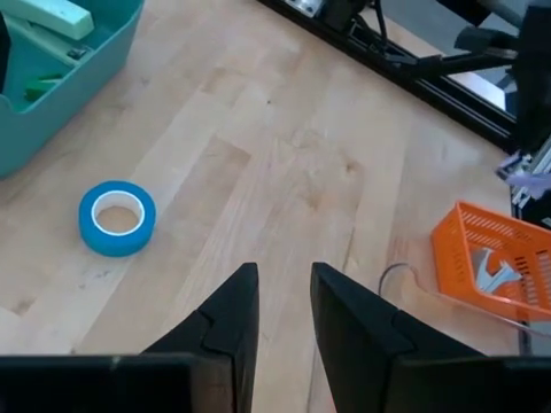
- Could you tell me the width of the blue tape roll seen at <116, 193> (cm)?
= 6.0
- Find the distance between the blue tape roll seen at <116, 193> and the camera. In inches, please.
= 12.6
